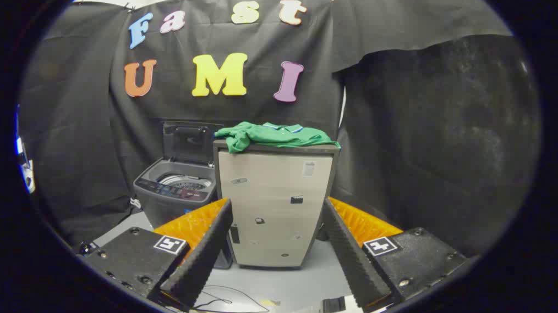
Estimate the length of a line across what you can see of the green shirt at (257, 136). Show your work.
True size ≈ 38.6 cm
Endpoints: (216, 138), (326, 133)
Size in pixels = √((326 - 216)² + (138 - 133)²) = 110 px
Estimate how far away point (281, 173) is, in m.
0.540
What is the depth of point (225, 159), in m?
0.517
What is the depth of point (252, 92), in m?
1.054
